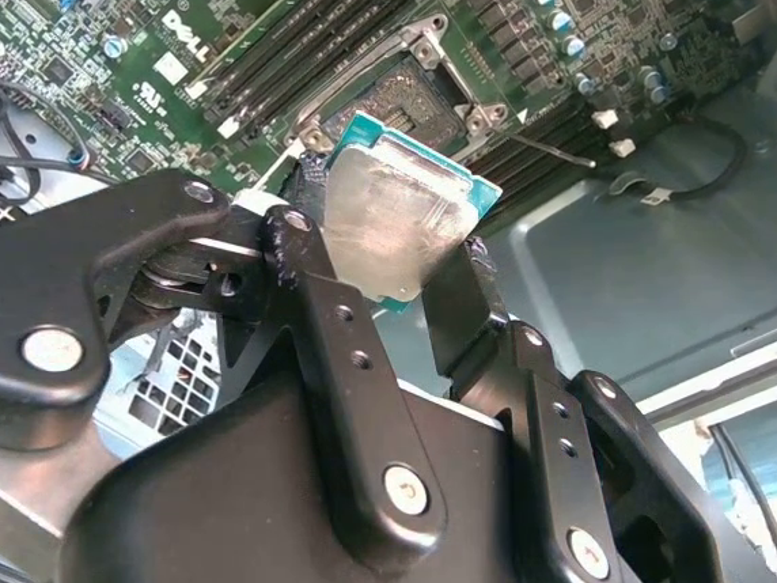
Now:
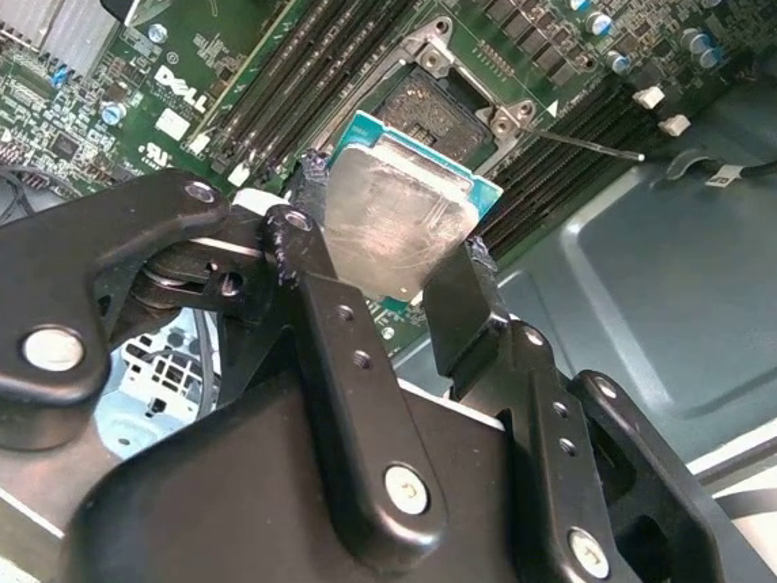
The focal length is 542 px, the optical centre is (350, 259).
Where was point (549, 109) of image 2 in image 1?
[519, 115]
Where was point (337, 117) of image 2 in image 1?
[329, 89]
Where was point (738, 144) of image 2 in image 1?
[671, 173]
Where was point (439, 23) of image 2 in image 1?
[436, 20]
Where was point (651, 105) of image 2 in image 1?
[606, 125]
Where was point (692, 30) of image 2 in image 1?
[648, 67]
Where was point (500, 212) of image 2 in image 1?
hidden
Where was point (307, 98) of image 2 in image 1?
[304, 66]
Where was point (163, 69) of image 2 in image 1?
[172, 14]
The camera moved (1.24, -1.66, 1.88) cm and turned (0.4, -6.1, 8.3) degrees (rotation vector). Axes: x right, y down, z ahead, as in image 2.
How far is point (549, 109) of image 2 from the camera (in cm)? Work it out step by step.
Same point in image 1: (519, 115)
Lens distortion: small
Corrected for the turn = (519, 115) rotated by (-0.4, 6.1, -8.3) degrees = (561, 86)
Disparity in y = 86 − 109 = -23 px
Pixels from centre = 86 − 259 = -173 px
Depth = (focal length × move down − pixels from centre × move ahead) / disparity = (542 × (-1.66) − (-173) × 1.88) / (-23) = (-899.72 − (-325.24)) / (-23) = -574.48 / (-23) = 25.0 cm
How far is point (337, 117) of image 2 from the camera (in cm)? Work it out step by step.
Same point in image 1: (329, 89)
Lens distortion: small
Corrected for the turn = (329, 89) rotated by (-0.4, 6.1, -8.3) degrees = (363, 94)
Disparity in x = 363 − 337 = 26 px
Pixels from centre = 363 − 350 = 13 px
Depth = (focal length × move right − pixels from centre × move ahead) / disparity = (542 × 1.24 − 13 × 1.88) / 26 = (672.08 − 24.44) / 26 = 647.64 / 26 = 24.9 cm
